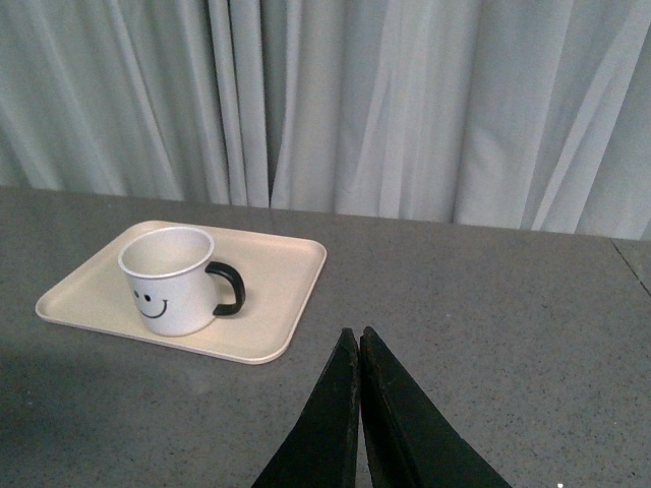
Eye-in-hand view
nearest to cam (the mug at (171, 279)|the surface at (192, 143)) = The mug at (171, 279)
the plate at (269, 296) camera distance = 19.2 inches
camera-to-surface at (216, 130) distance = 24.5 inches
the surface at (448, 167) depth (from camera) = 23.8 inches
